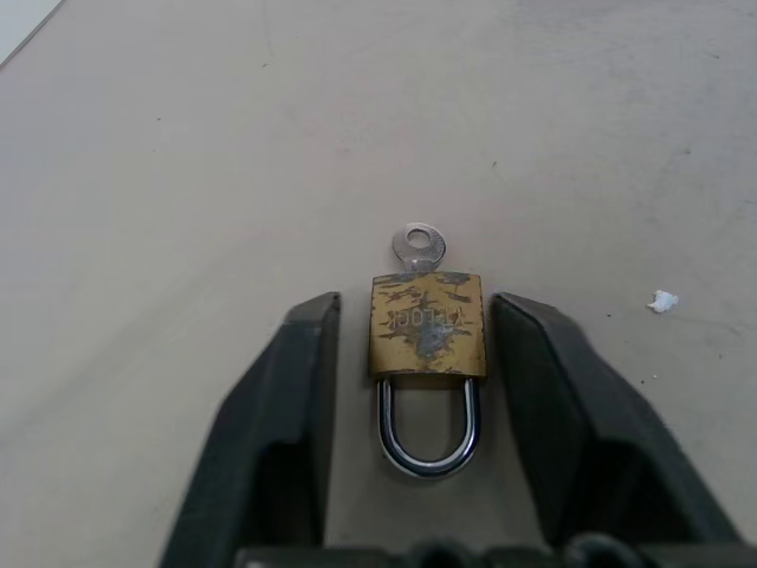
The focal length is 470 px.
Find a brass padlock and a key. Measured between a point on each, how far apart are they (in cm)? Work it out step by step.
Brass padlock: pixel (426, 326), depth ≈ 9.7 cm
Key: pixel (416, 249), depth ≈ 10.8 cm
Offset across the image ≈ 1.7 cm
Depth offset = 10.8 − 9.7 = 1.1 cm
Straight-line distance = √(offset across the image² + depth offset²) = √(1.7² + 1.1²) = 2.0 cm
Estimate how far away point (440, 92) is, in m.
0.14
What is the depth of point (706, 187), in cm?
11.6
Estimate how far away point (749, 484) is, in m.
0.08
